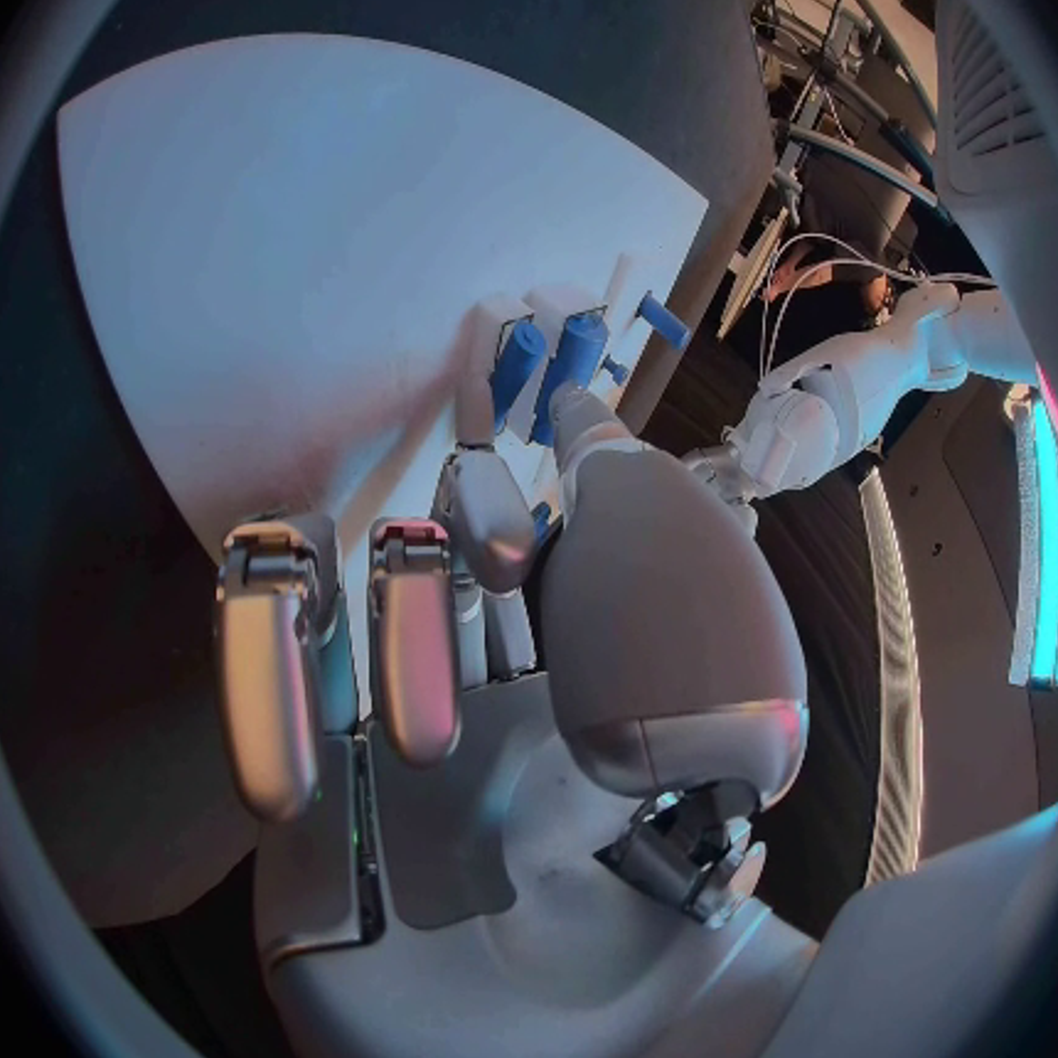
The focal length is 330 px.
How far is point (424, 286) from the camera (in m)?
0.096
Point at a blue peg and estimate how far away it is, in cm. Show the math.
Pixel: (581, 360)
Edges: (546, 367), (588, 383)
Size in the image = √((588 - 546)² + (383 - 367)²) = 45 px
Real size ≈ 2.1 cm
Depth = focal length × real size / size in the image = 330 × 2.1 / 45 = 15.4 cm
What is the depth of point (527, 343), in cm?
12.0
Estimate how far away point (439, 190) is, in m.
0.079
